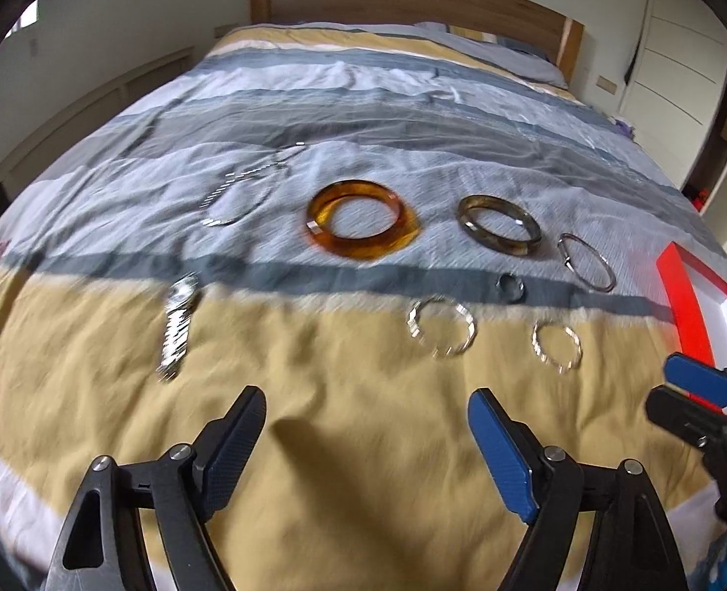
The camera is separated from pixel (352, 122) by 34.2 cm.
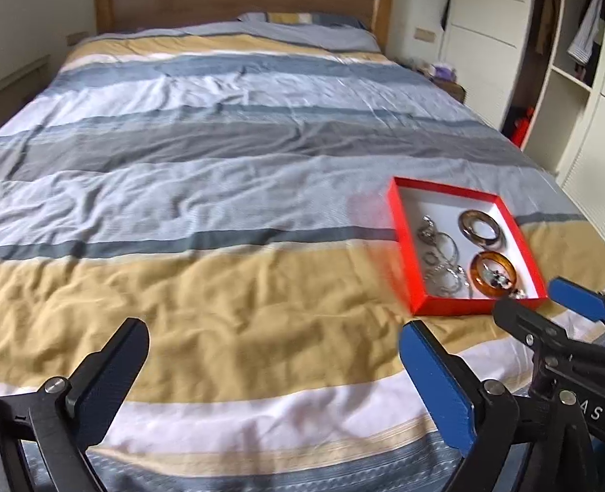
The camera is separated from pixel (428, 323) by 30.2 cm.
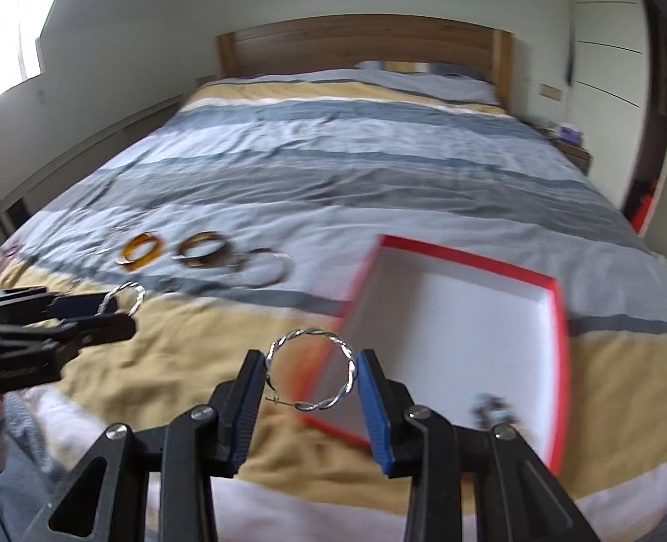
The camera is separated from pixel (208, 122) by 103.1 cm.
